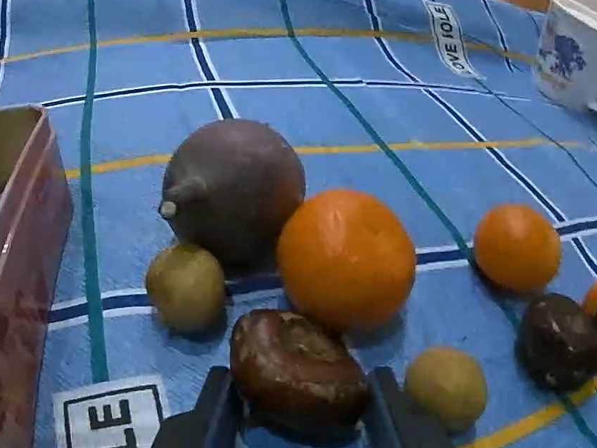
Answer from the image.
Q1. To check whether a tray fits between them, you run a ruler from the large dull purple round fruit at (x=235, y=179) toward the small round fruit at (x=444, y=379). Which way in the picture does it point, right or left?
A1. Right.

Q2. Which side of the frame, left or right, holds the small dark wrinkled fruit at (x=559, y=337)?
A2. Right.

Q3. To carry the small dark wrinkled fruit at (x=559, y=337) over to the small round fruit at (x=444, y=379), should the arm head toward the right side of the frame?
A3. No.

